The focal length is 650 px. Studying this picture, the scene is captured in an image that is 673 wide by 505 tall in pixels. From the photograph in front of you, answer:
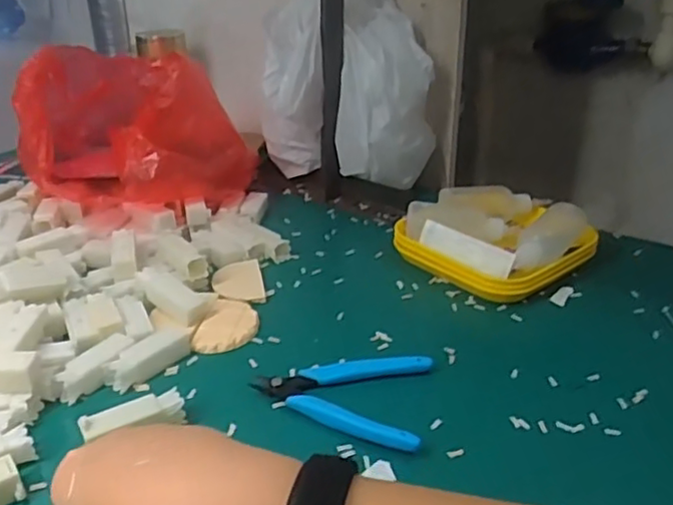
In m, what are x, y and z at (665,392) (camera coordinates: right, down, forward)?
(0.218, 0.092, 0.436)

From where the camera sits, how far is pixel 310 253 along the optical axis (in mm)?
627

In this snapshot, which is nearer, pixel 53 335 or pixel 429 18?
pixel 53 335

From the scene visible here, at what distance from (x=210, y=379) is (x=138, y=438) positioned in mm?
168

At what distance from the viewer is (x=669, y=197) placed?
3.230ft

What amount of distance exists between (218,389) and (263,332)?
7.4 centimetres

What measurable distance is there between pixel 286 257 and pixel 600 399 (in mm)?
299

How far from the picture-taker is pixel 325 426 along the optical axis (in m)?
0.411

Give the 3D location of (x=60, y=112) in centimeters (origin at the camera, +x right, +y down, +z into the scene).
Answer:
(-30.6, -15.5, 72.0)

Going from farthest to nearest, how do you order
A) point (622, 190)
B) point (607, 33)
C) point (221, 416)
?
1. point (622, 190)
2. point (607, 33)
3. point (221, 416)

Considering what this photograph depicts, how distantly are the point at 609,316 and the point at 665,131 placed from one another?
1.832 feet

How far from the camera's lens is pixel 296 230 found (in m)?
0.669

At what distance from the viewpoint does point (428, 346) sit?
485 millimetres

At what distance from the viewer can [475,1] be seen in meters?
1.017

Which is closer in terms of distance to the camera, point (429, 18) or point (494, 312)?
point (494, 312)

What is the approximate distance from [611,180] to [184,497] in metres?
0.941

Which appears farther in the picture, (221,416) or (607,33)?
(607,33)

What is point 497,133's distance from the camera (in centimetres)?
107.5

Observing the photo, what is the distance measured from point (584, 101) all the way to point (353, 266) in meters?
0.587

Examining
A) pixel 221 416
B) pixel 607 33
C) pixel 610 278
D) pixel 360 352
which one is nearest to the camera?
pixel 221 416

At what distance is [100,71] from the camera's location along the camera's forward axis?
0.726 metres

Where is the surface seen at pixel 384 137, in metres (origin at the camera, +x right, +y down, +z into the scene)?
(0.049, -0.119, 0.677)

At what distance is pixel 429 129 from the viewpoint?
2.391 feet
